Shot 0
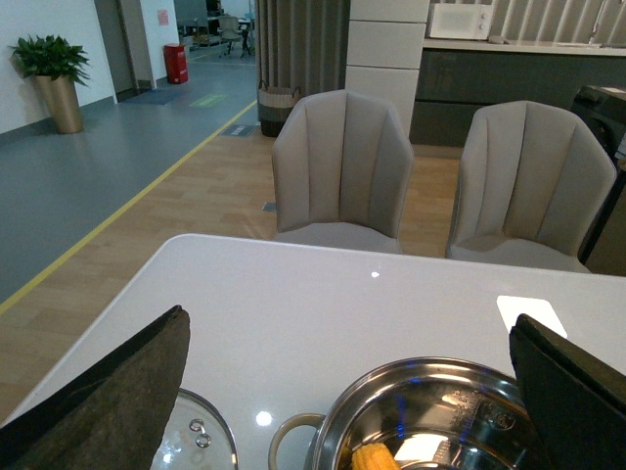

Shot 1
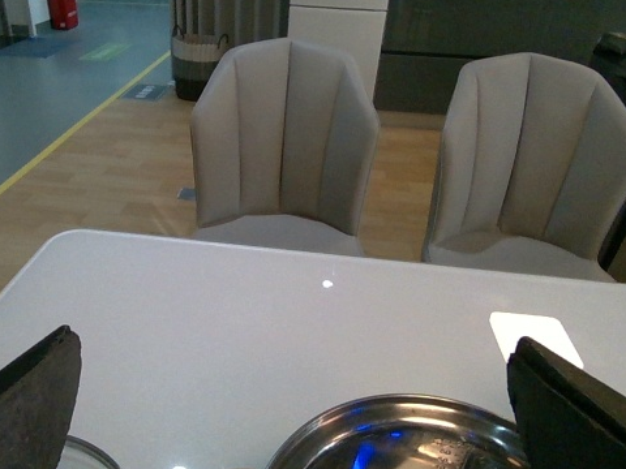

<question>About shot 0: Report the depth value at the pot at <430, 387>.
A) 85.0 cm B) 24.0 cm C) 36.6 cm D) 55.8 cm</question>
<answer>C) 36.6 cm</answer>
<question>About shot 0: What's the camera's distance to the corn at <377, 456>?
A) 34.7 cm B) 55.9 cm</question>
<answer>A) 34.7 cm</answer>
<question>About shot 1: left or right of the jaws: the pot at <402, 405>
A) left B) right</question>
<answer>B) right</answer>
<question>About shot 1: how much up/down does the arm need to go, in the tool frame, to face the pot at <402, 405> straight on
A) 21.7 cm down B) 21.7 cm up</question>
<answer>A) 21.7 cm down</answer>
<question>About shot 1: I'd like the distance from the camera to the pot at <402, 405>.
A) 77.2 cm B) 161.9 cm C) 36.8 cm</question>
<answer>C) 36.8 cm</answer>
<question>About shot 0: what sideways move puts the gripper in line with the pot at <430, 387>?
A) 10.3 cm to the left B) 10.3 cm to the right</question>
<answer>B) 10.3 cm to the right</answer>
